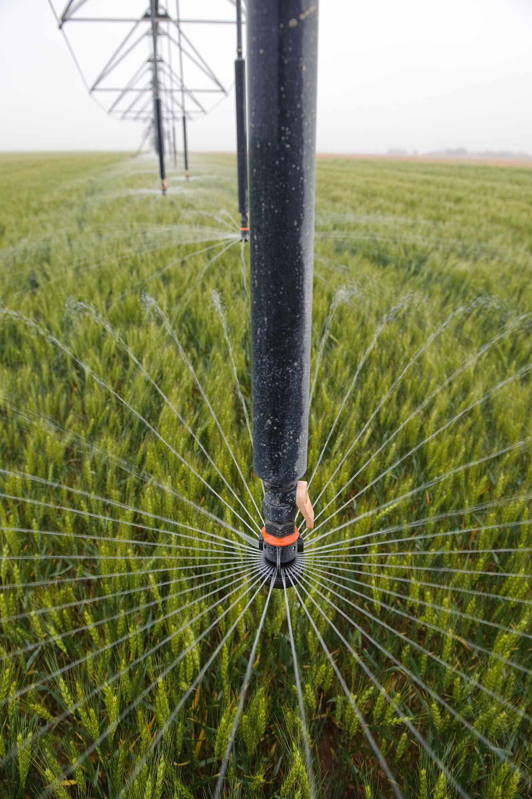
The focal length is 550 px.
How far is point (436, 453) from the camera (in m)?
1.359
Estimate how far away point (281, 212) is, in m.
0.555
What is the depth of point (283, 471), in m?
0.664
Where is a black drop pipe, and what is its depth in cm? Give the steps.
Pixel: (160, 143)
Endpoints: (157, 96), (164, 193)
Size in pixels = sqrt((164 - 157)^2 + (193 - 96)^2) = 97 px
Physical size: about 65.0 cm
Distance = focal length * physical size / size in pixels = 550 * 65.0 / 97 = 368.6 cm
